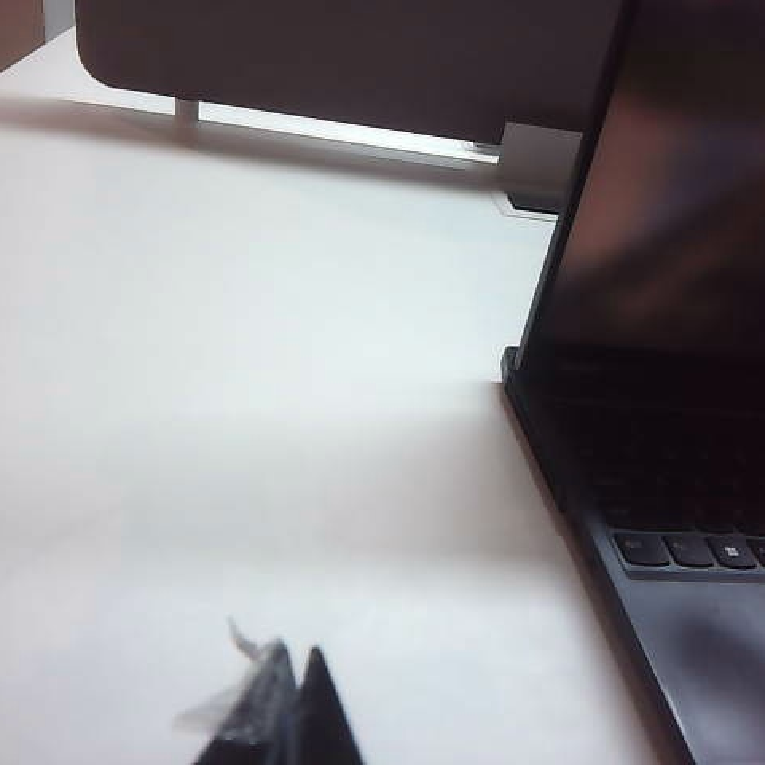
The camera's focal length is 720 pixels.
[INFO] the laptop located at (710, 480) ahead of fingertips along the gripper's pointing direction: 20.9 cm.
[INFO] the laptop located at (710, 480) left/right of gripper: Right.
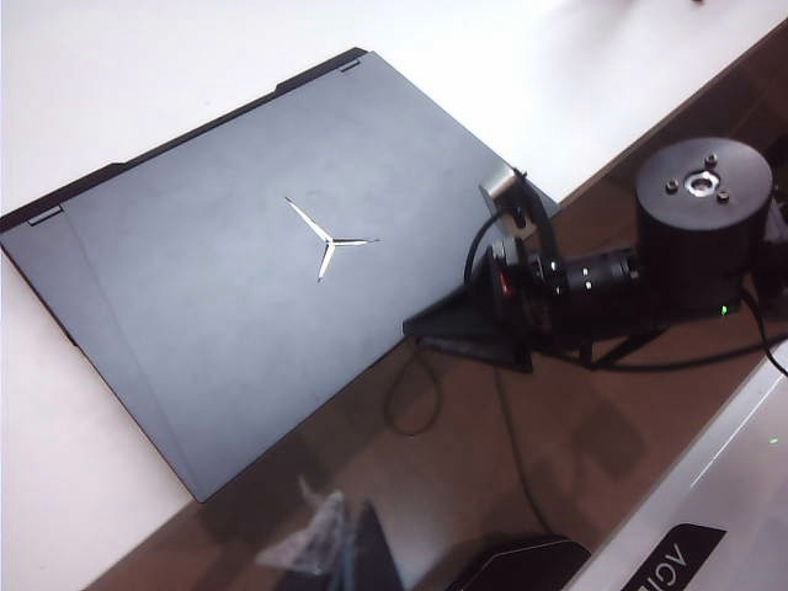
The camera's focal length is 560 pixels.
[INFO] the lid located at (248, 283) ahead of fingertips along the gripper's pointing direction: 29.6 cm.
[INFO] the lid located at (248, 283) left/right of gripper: Left.
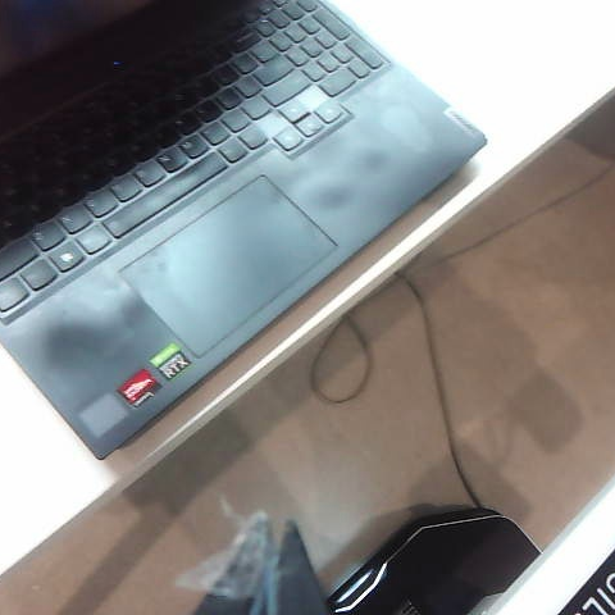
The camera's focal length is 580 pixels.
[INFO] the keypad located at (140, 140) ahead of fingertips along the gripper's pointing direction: 34.4 cm.
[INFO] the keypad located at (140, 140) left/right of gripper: Left.
